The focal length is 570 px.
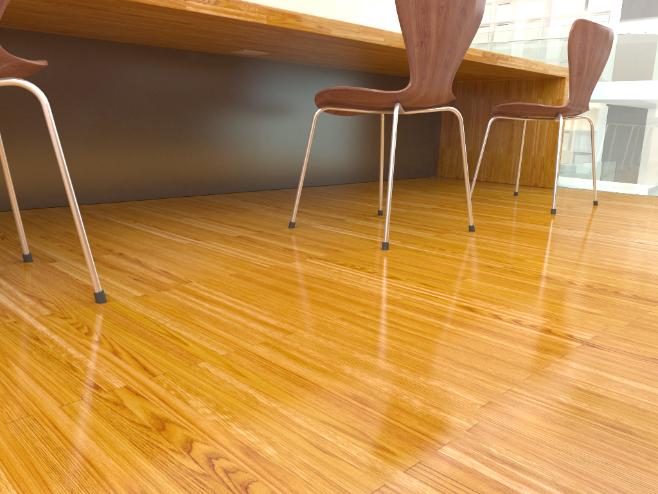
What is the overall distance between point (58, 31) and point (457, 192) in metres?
1.76

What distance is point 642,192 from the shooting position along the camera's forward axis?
9.22 ft

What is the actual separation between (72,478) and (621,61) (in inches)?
119

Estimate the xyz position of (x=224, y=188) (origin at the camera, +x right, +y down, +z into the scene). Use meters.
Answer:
(-0.44, -0.25, 2.39)

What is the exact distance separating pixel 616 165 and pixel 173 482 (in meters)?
2.92

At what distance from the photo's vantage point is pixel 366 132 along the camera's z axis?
2954 millimetres

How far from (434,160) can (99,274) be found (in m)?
2.60

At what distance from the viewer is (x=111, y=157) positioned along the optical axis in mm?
2029

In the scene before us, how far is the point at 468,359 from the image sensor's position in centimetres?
78

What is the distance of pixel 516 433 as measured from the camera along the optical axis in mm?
595

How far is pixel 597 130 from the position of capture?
9.52 ft

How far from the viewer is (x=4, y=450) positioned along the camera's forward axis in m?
0.54

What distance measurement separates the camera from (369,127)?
117 inches

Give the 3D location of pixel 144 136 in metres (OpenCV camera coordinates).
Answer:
(-0.68, -0.41, 2.10)

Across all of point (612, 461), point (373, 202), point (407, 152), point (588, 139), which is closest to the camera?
point (612, 461)

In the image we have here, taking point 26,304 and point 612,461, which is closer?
point 612,461

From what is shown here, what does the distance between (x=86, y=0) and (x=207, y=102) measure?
99 cm

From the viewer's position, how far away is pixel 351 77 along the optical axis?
2.80 meters

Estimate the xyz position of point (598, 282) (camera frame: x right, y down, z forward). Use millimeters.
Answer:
(565, 73, 1195)

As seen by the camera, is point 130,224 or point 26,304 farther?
point 130,224

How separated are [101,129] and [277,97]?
805 millimetres

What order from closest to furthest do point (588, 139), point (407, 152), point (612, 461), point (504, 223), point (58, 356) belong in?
1. point (612, 461)
2. point (58, 356)
3. point (504, 223)
4. point (588, 139)
5. point (407, 152)
